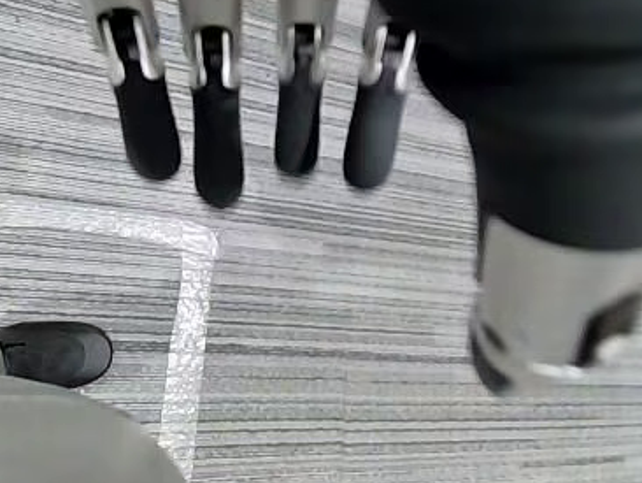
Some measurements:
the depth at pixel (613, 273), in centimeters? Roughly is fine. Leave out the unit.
7

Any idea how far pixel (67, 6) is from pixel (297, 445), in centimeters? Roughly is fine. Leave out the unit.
54

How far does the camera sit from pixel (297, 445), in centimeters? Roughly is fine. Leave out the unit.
63

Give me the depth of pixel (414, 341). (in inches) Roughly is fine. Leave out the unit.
28

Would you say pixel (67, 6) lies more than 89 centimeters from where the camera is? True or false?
false

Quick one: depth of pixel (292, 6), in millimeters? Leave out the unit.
123

